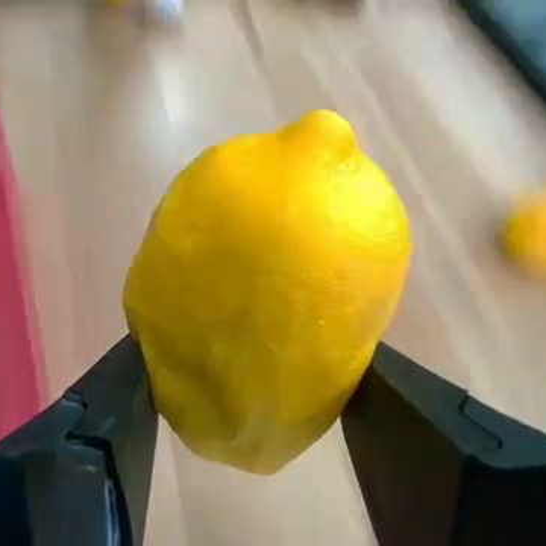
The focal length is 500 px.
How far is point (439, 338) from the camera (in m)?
0.32
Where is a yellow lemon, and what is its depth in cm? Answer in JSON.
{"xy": [266, 281], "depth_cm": 7.4}
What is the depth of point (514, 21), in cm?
47.9
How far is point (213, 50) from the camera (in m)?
0.47
